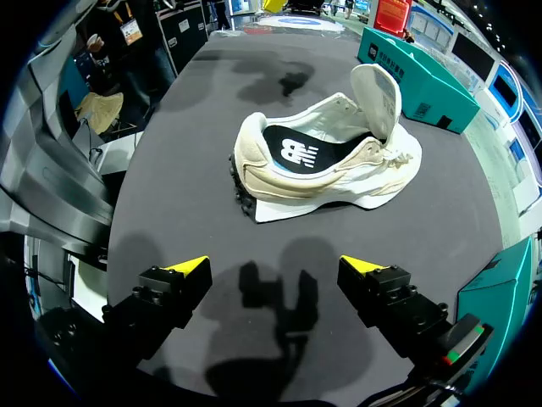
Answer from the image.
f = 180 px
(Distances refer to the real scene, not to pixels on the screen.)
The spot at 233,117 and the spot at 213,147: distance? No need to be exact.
about 3 inches

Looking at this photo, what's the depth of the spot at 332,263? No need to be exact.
about 8 inches

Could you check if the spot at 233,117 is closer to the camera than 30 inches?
yes

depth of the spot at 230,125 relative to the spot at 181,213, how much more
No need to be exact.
about 3 inches

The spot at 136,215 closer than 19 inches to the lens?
yes

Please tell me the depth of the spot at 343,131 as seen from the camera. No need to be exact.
about 9 inches

